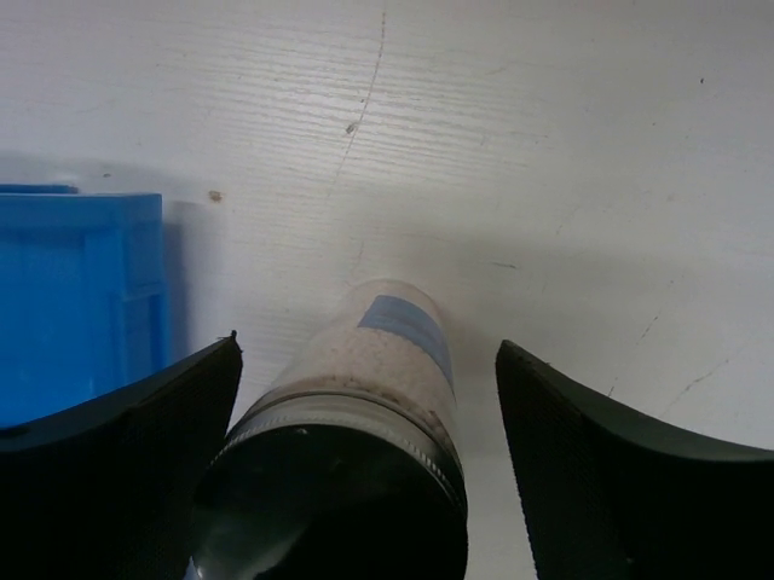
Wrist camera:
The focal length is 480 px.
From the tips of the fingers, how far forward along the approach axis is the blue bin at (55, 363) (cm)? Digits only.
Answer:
5.0
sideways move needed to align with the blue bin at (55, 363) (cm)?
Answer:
left by 17.4
